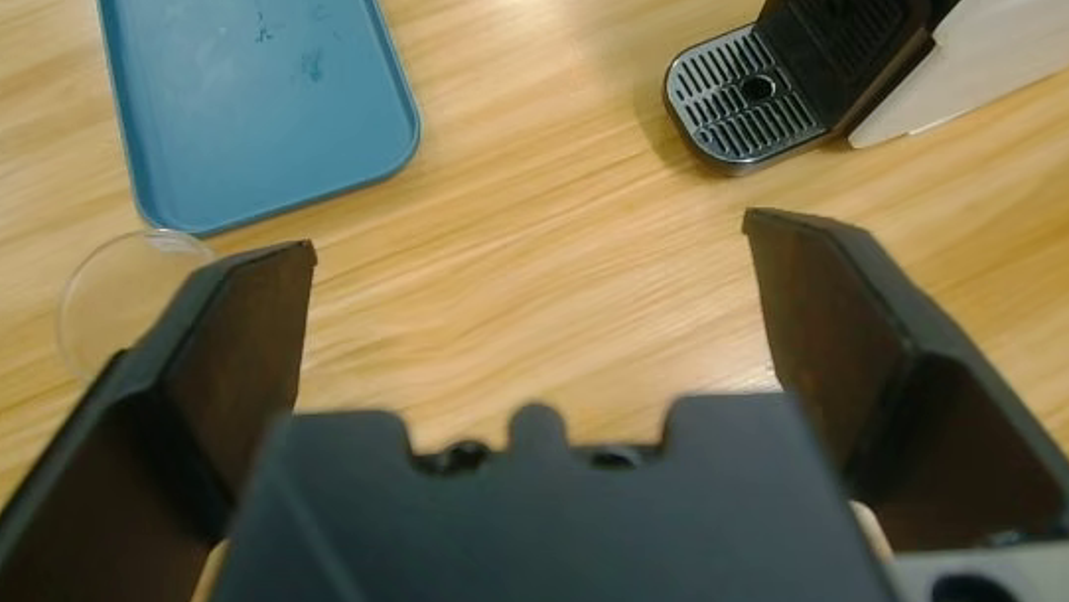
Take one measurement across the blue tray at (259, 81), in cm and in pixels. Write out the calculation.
True size ≈ 17.0 cm
Opposite edges: (115, 96), (382, 18)
Size in pixels = sqrt((382 - 115)^2 + (96 - 18)^2) = 278 px
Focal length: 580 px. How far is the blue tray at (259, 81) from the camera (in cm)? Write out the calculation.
Distance = focal length * true size / size in pixels = 580 * 17.0 / 278 = 35.5 cm
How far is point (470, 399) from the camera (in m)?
0.315
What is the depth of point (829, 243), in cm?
9.3
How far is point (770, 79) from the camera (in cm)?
34.4
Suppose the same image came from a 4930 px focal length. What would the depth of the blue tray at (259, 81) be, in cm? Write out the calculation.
Distance = focal length * true size / size in pixels = 4930 * 17.0 / 278 = 301.5 cm
